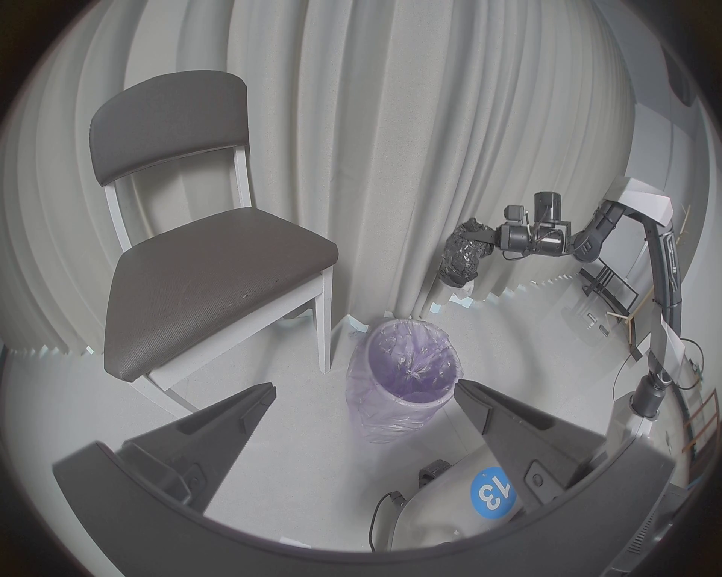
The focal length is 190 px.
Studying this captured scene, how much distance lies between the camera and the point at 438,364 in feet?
1.515

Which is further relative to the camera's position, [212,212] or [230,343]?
[212,212]

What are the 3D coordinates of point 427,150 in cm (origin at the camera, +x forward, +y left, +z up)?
(37.5, -15.6, 32.1)

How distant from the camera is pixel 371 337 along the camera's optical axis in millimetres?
451

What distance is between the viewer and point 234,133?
1.125 ft

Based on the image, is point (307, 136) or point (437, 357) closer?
point (307, 136)

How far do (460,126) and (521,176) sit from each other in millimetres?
445

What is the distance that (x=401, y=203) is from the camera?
0.469 meters

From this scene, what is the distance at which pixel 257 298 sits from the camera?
0.234m

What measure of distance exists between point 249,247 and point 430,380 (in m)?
0.508

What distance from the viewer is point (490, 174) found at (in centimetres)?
52.8

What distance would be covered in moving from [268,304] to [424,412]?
34.8 centimetres

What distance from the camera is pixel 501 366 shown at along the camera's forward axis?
68.8 centimetres

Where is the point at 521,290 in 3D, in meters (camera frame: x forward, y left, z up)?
(1.194, -1.207, -0.004)

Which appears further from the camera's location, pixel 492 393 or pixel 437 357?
pixel 437 357

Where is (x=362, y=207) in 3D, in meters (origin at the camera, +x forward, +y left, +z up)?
(0.519, -0.009, 0.230)

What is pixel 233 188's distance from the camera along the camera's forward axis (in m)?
0.473

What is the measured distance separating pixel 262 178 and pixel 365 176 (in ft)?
0.861

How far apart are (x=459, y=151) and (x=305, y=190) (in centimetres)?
40.5

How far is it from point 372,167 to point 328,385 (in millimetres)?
639

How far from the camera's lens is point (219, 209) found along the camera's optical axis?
0.469 m

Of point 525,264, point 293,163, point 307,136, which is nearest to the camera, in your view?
point 307,136

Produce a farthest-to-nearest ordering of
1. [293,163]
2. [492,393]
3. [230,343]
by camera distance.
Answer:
[293,163], [230,343], [492,393]
